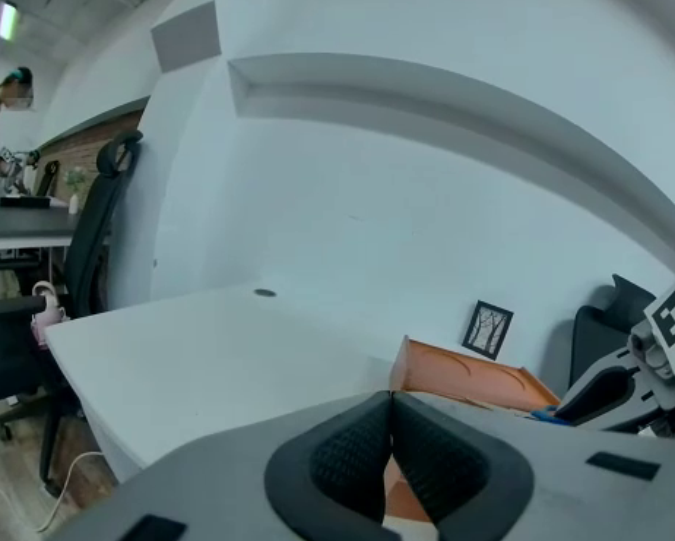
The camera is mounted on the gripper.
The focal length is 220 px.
Distance of the box at pixel (469, 380) from the lens?
Roughly 0.308 meters from the viewpoint.
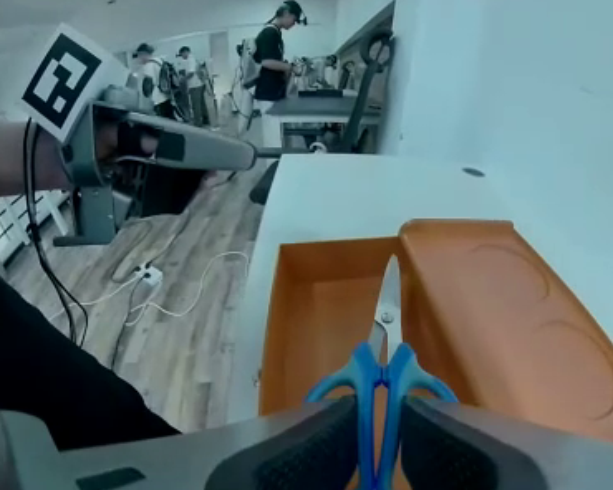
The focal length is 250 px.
Distance of pixel (244, 182) from the lens?
Roughly 2.875 meters from the viewpoint.
